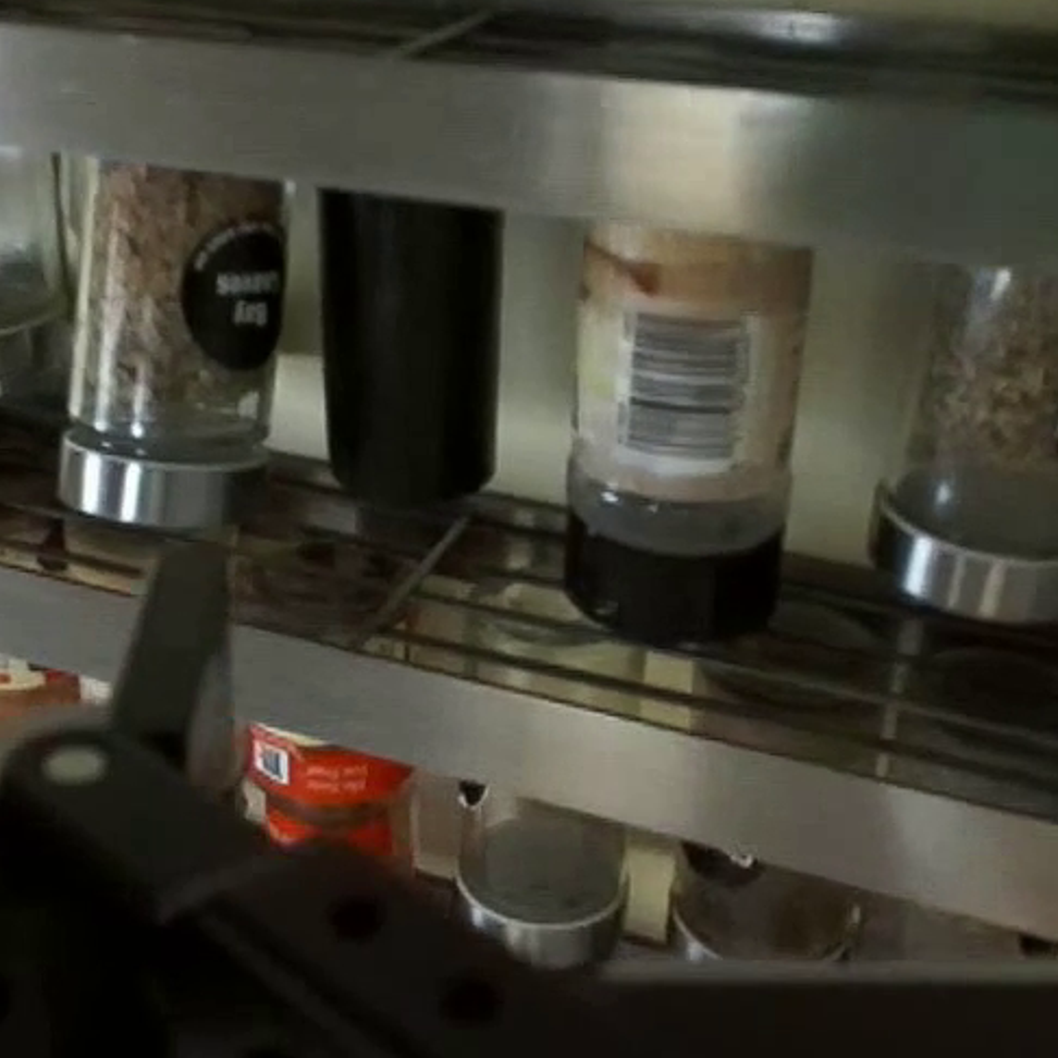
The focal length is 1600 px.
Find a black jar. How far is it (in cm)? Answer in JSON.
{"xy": [408, 345], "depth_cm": 33.4}
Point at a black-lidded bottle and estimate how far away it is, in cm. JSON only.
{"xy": [680, 386], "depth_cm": 29.3}
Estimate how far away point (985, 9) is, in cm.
32.2
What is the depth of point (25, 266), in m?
0.42
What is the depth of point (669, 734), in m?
0.31
